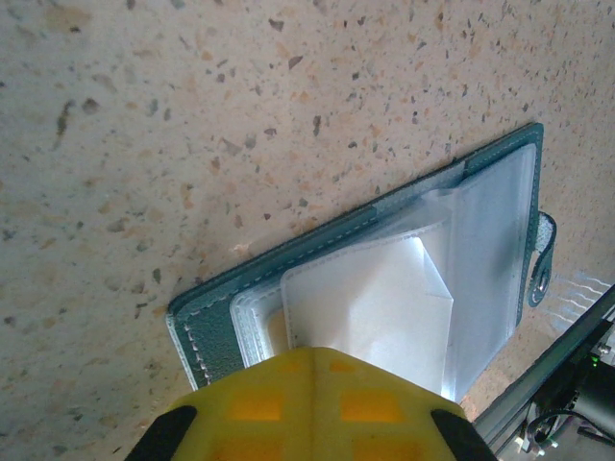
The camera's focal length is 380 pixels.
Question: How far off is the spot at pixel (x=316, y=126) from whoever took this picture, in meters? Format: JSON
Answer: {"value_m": 0.083}

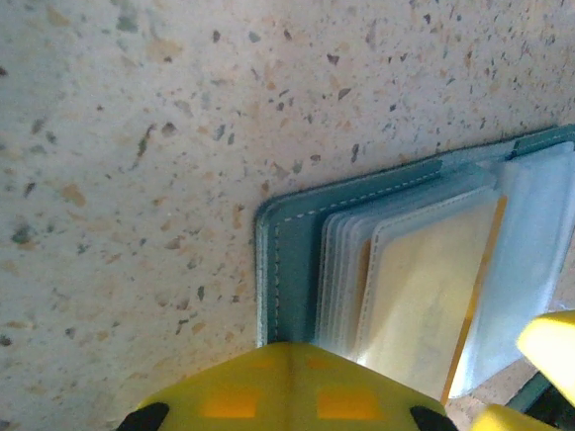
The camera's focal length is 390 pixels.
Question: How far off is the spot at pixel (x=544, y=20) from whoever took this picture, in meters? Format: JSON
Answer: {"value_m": 0.126}

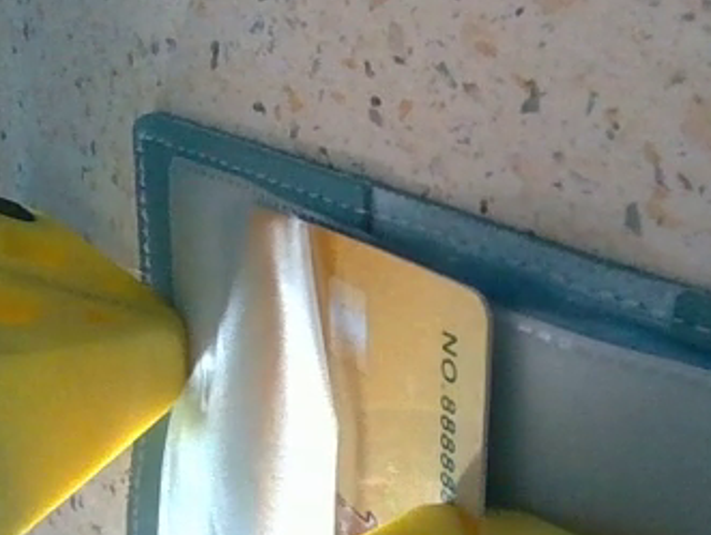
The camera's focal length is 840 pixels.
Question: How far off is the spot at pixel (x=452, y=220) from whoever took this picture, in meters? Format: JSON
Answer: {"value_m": 0.100}

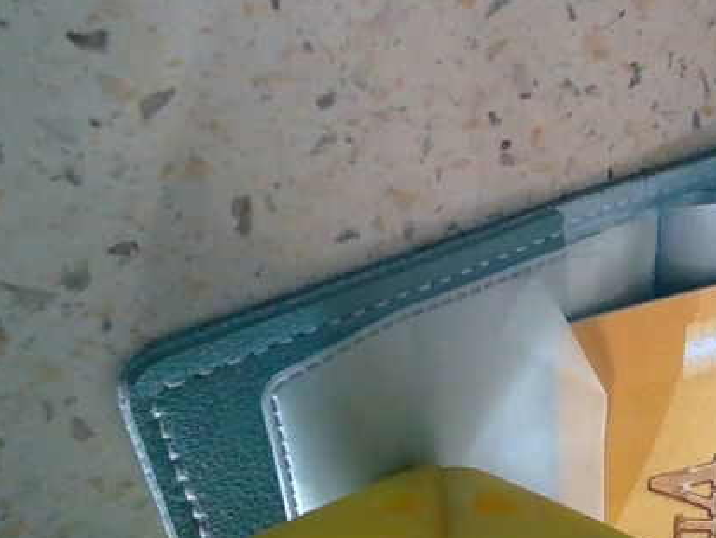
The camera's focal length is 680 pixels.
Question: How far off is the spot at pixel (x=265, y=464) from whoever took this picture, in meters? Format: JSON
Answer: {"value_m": 0.081}

